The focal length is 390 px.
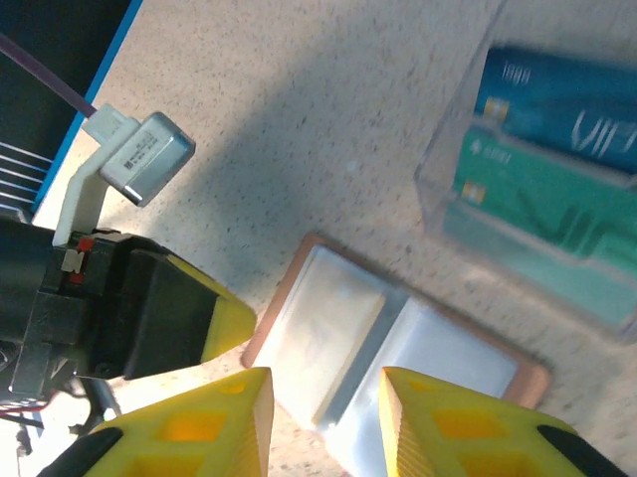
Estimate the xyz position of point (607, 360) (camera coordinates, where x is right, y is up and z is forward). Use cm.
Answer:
(12.1, -5.0, 16.2)

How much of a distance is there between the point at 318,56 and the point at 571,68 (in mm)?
202

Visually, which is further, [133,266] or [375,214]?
[375,214]

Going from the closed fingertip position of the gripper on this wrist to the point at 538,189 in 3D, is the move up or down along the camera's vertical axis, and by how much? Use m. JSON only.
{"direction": "up", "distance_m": 0.056}

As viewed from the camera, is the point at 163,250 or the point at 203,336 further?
the point at 163,250

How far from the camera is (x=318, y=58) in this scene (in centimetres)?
30.3

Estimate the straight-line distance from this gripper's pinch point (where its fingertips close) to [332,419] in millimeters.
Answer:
137

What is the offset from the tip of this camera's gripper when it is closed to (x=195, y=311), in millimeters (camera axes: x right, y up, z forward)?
(-63, 1, 98)

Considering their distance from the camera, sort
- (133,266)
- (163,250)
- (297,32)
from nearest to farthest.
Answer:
(133,266), (163,250), (297,32)

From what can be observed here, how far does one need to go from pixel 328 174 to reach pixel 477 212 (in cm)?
11.5

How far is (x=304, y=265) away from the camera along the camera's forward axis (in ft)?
0.862

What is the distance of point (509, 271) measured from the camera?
19.1 cm

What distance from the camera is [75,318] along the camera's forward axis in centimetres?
15.7

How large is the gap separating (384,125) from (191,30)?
0.299m

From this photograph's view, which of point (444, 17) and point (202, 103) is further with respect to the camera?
point (202, 103)

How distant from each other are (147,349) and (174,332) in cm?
1.4

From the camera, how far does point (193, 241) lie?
33.9 centimetres

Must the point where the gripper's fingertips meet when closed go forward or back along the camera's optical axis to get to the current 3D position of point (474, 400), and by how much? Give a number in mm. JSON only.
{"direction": "back", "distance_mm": 22}

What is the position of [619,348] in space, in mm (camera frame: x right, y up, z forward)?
(125, -44, 161)

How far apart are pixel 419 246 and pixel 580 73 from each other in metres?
0.110

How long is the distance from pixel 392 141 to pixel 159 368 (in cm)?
18.5

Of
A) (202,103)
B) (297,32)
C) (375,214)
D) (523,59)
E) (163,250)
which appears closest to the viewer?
(523,59)

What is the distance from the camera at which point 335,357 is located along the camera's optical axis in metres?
0.222

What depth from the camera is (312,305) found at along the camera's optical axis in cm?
23.9

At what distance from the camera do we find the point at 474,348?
18.4 centimetres

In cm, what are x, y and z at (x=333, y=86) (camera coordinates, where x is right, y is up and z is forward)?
(1.0, 11.5, 28.7)

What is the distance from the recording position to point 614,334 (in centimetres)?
16.3
